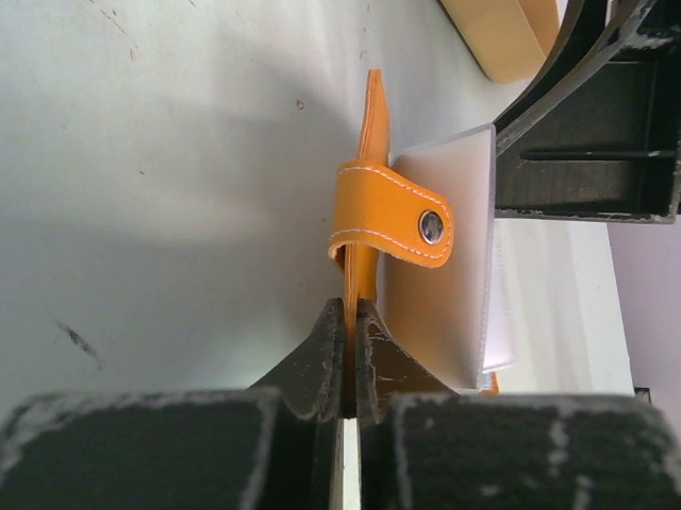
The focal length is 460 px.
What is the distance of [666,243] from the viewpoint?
0.578m

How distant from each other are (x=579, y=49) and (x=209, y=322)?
194mm

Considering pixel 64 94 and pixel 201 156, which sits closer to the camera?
pixel 64 94

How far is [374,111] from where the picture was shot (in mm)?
135

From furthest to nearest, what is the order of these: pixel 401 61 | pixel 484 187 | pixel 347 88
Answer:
pixel 401 61, pixel 347 88, pixel 484 187

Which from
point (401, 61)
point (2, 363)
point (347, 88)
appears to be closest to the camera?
point (2, 363)

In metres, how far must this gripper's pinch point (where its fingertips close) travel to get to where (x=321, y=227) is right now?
0.044

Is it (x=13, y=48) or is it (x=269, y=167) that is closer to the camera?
(x=13, y=48)

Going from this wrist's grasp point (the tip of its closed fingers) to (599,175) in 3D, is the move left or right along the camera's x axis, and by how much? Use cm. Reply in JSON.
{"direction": "right", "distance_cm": 9.3}

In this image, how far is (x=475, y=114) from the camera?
1.005ft

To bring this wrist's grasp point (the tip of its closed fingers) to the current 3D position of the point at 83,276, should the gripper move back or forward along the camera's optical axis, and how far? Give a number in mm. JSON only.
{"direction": "back", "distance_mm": 34}

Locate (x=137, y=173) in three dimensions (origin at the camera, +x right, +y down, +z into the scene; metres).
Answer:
(-0.056, -0.023, 0.129)

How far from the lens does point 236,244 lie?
150mm

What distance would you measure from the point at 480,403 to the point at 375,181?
0.286ft

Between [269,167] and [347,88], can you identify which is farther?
[347,88]

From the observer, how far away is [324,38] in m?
0.199

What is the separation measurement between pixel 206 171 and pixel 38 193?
4.7cm

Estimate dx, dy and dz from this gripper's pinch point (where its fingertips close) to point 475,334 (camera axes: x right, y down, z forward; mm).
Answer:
(38, 6, -10)

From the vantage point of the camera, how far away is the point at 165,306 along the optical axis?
0.129 metres

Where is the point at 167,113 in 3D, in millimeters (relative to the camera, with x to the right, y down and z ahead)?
(-52, -43, 138)

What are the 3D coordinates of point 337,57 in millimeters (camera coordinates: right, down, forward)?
(-1, -88, 204)

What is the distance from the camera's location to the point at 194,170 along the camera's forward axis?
0.142 meters

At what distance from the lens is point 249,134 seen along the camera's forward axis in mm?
161

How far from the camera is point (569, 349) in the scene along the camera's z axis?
385mm

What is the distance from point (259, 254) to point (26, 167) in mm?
69

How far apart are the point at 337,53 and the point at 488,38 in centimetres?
14.1
